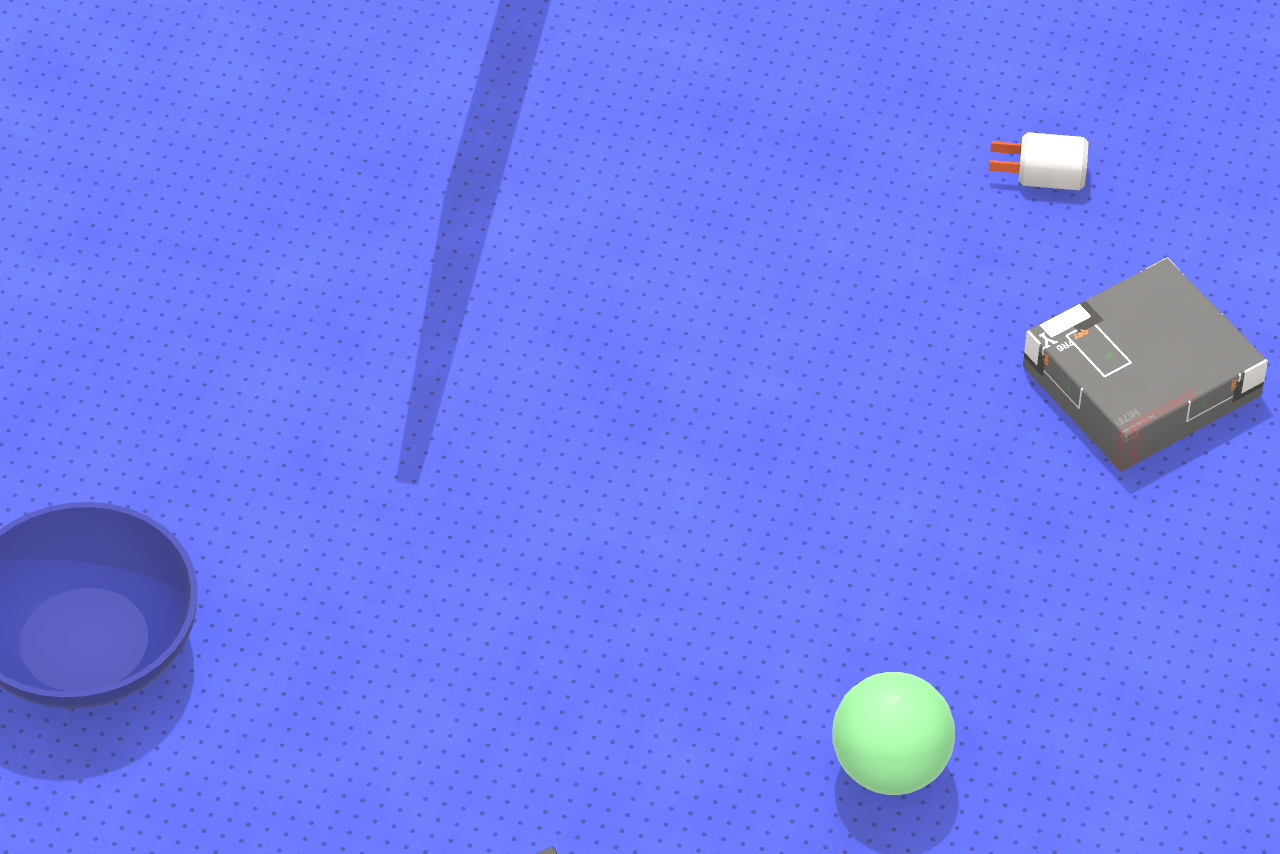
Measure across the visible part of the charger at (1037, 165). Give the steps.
Physical size ≈ 2.6 cm
Endpoints: (1036, 186), (1040, 133)
Size in the image = √((1040 - 1036)² + (186 - 133)²) = 53 px
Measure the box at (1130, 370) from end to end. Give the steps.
Physical size ≈ 8.9 cm
Endpoints: (1062, 408), (1226, 318)
Size in the image = √((1226 - 1062)² + (408 - 318)²) = 187 px
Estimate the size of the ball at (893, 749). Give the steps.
Physical size ≈ 5.3 cm
Endpoints: (893, 672), (893, 794)
Size in the image = 794 - 672 = 122 px
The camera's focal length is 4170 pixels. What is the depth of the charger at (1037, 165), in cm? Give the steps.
Distance from the camera = focal length · physical size / size in the image = 4170 · 2.6 / 53 = 204.6 cm
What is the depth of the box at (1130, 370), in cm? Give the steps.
Distance from the camera = focal length · physical size / size in the image = 4170 · 8.9 / 187 = 198.5 cm
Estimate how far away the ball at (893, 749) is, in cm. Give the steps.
Distance from the camera = focal length · physical size / size in the image = 4170 · 5.3 / 122 = 181.2 cm
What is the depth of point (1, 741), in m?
1.857
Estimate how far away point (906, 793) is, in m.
1.825
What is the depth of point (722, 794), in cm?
184.0
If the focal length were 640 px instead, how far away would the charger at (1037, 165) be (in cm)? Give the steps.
Distance from the camera = focal length · physical size / size in the image = 640 · 2.6 / 53 = 31.4 cm
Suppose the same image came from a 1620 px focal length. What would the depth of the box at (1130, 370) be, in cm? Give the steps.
Distance from the camera = focal length · physical size / size in the image = 1620 · 8.9 / 187 = 77.1 cm
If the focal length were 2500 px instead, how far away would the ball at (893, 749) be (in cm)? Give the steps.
Distance from the camera = focal length · physical size / size in the image = 2500 · 5.3 / 122 = 108.6 cm
